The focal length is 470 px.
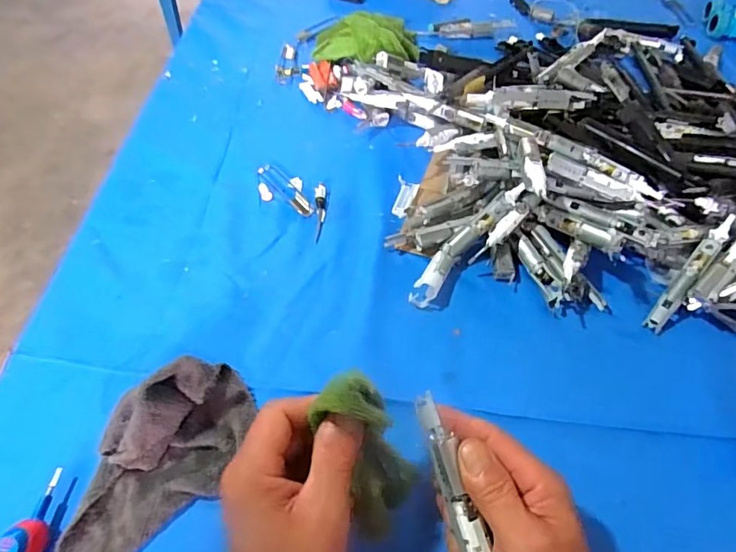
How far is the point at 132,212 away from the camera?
49.1 centimetres

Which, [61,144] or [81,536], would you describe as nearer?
[81,536]

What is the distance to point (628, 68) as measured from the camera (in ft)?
1.99

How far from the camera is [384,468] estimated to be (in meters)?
0.29

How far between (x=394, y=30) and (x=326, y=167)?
0.23 meters

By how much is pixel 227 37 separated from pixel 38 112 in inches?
49.04

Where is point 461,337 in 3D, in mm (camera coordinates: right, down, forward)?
(82, 54, 406)

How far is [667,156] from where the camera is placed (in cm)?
43.7

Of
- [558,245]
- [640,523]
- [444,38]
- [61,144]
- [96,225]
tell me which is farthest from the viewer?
[61,144]

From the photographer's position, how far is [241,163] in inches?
21.30

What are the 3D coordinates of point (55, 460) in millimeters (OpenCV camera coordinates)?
(-226, 134, 353)

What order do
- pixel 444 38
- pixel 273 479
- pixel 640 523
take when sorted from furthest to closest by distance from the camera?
pixel 444 38, pixel 640 523, pixel 273 479

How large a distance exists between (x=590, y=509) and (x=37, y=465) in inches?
15.69

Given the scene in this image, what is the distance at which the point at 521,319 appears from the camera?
41.4 cm

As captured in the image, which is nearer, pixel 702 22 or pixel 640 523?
pixel 640 523

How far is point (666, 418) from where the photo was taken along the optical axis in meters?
0.36

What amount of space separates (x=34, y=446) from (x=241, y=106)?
16.70 inches

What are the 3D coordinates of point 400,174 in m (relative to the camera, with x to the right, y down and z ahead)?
(0.037, -0.112, 0.526)

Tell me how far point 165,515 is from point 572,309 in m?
0.36

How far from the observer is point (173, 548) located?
12.57 inches

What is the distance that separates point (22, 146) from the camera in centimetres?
148.8

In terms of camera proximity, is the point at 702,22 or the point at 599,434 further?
the point at 702,22

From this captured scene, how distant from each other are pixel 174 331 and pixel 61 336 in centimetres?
8.9
